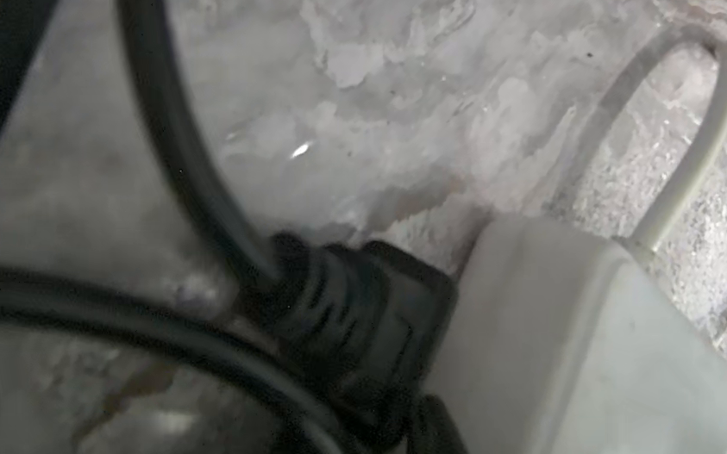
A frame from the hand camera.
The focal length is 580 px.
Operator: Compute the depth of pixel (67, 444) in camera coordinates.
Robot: 0.080 m
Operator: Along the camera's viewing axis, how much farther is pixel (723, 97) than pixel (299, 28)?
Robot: 0.063 m
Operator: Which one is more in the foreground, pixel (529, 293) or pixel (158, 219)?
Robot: pixel (158, 219)
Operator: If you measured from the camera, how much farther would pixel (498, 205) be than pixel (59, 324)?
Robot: 0.050 m
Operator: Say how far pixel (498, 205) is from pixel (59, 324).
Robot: 0.080 m
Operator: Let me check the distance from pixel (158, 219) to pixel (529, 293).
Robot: 0.062 m
